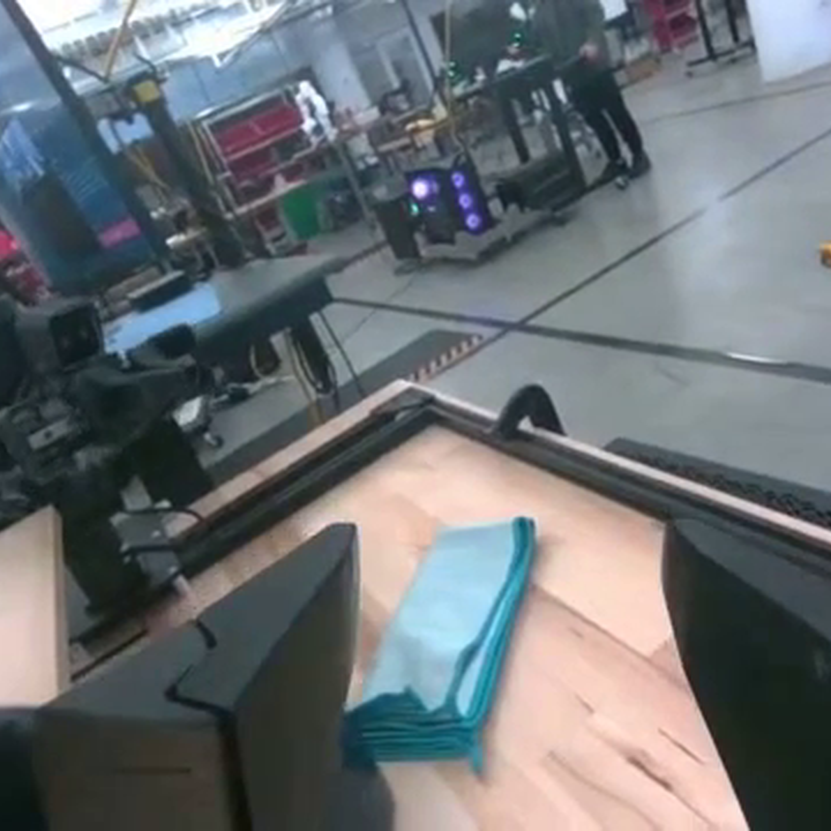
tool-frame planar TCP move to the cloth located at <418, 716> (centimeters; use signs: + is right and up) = (-2, -26)
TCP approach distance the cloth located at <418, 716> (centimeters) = 25
